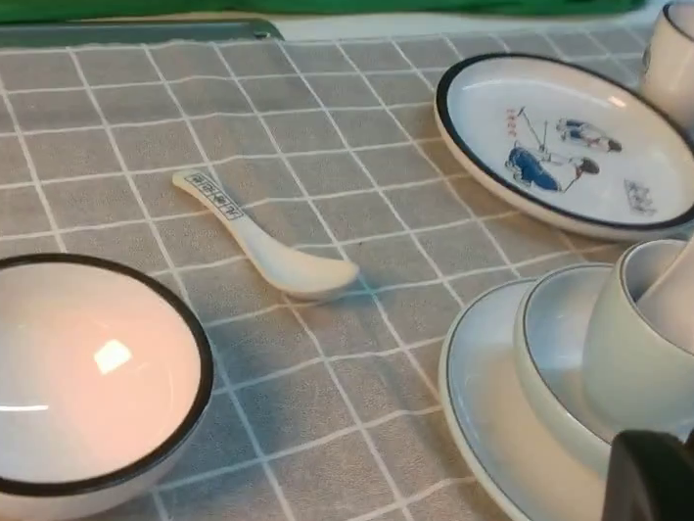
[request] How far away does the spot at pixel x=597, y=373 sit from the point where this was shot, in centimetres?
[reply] 39.9 centimetres
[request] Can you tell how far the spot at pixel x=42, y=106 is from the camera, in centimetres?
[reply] 51.4 centimetres
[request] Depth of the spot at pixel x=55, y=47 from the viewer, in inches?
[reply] 22.0 inches
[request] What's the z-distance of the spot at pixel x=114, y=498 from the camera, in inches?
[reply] 12.0 inches
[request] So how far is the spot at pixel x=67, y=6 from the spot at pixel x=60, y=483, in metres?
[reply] 0.384 metres
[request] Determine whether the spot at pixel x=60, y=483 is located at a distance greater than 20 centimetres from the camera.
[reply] yes
